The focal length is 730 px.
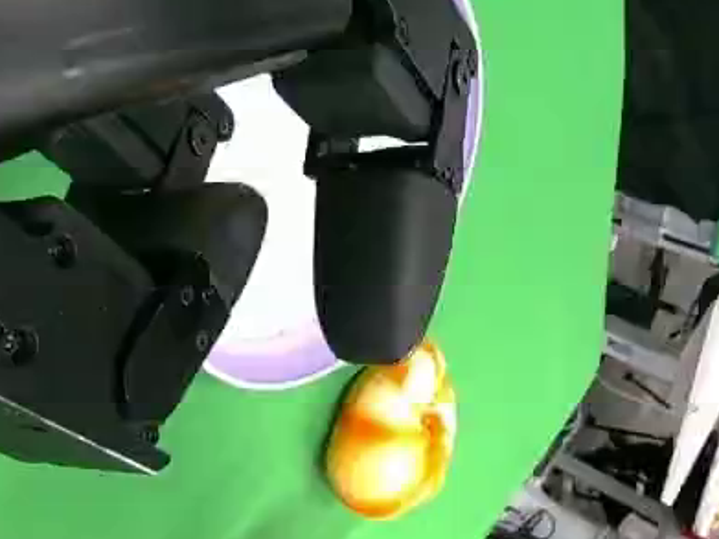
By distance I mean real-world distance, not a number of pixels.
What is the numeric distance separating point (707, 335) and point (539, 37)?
2.685 ft

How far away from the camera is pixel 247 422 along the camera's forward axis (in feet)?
1.15

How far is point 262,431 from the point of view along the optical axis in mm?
363

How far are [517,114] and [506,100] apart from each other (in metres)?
0.02

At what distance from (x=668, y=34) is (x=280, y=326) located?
0.73 m

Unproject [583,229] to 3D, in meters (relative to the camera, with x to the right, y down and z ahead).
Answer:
(0.196, -0.036, 0.632)

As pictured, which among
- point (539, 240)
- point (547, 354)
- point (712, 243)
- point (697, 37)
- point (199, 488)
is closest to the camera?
point (199, 488)

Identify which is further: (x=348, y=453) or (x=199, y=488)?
(x=348, y=453)

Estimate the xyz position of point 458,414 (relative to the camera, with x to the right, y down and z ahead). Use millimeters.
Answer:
(75, 109, 552)

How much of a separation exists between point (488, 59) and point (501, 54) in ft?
0.05

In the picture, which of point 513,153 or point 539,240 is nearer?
point 513,153

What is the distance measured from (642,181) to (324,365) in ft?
2.59

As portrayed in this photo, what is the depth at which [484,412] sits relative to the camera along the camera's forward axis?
592 millimetres

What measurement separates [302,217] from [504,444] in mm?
405

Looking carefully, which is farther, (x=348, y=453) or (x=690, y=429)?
(x=690, y=429)

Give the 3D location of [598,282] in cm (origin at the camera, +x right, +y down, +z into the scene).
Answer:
(23.7, 1.2, 71.9)

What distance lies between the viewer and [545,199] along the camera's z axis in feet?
1.78

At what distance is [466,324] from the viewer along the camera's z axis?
0.51 m

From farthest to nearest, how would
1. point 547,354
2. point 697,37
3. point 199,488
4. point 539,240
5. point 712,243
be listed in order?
point 712,243, point 697,37, point 547,354, point 539,240, point 199,488

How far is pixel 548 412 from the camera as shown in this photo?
73.3cm

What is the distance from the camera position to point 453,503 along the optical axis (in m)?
0.60

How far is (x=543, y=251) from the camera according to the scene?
0.57 metres

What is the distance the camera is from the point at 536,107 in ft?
1.57
